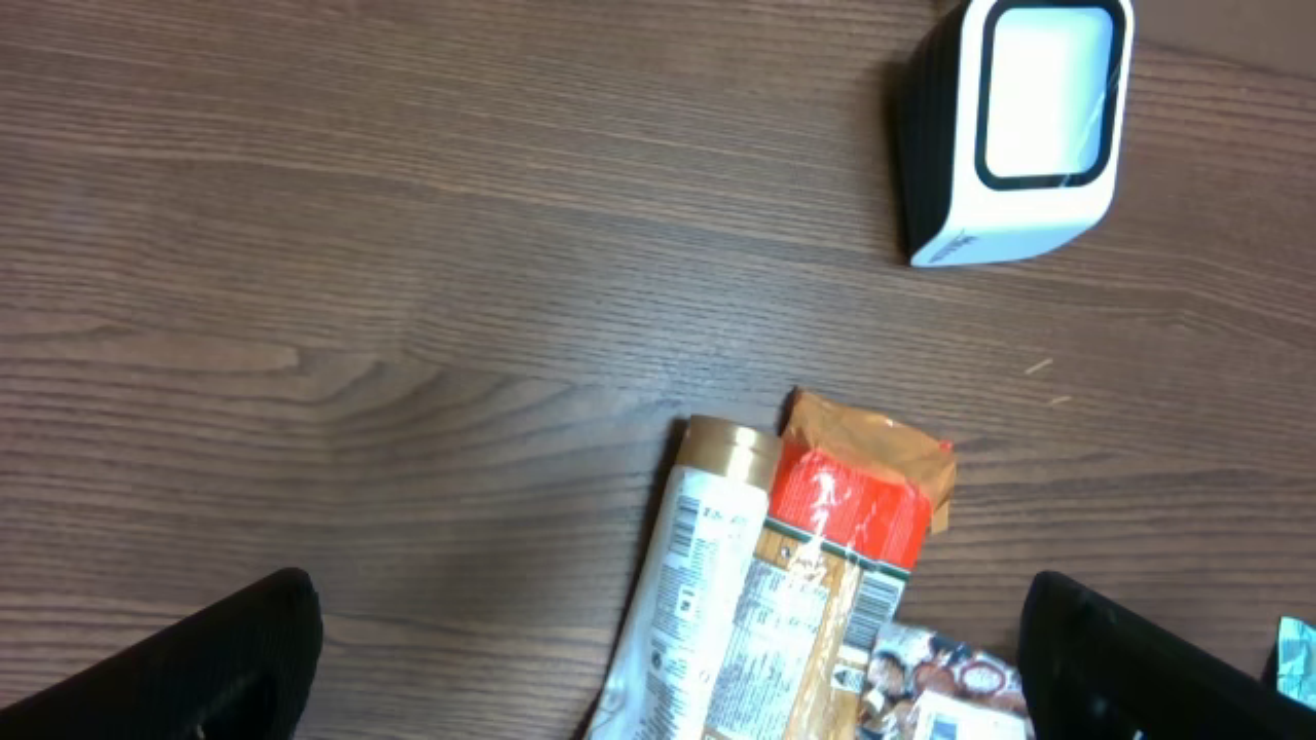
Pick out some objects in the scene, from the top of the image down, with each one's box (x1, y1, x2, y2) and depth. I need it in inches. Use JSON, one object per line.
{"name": "red and brown packet", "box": [705, 391, 954, 740], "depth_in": 12.8}
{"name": "white tube with gold cap", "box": [586, 415, 781, 740], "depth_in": 11.9}
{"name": "patterned snack packet", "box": [855, 623, 1032, 740], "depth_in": 13.2}

